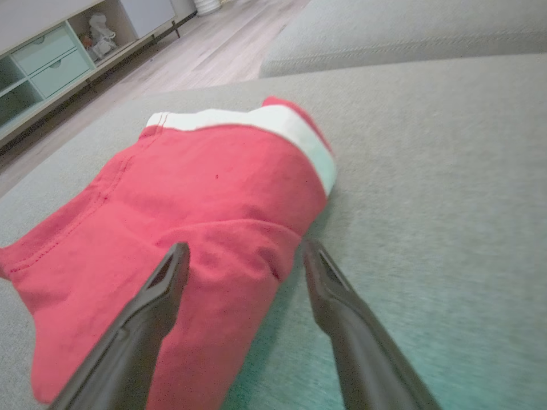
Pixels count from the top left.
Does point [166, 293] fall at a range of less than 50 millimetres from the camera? No
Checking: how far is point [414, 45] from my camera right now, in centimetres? 43.4
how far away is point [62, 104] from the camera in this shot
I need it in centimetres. 205.1
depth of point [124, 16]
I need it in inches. 83.7
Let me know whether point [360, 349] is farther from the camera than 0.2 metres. No
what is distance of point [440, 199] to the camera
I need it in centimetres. 15.9
